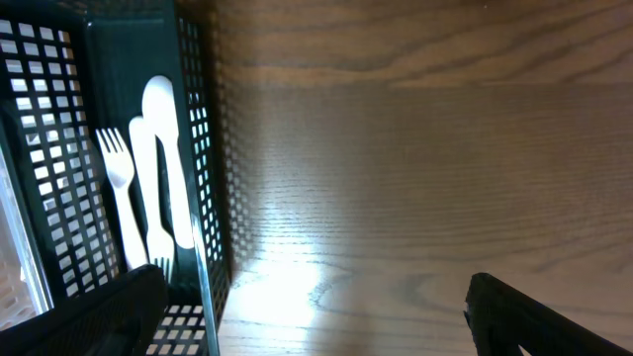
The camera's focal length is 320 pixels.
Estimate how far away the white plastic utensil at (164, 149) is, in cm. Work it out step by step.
Actual size ≈ 15.4 cm
Endpoints: (154, 77), (179, 245)
Size in pixels = √((179 − 154)² + (245 − 77)²) = 170 px
Distance = focal length × actual size / size in pixels = 320 × 15.4 / 170 = 29.0 cm
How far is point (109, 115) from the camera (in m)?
0.279
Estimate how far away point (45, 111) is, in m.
0.234
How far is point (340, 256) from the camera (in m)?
0.318
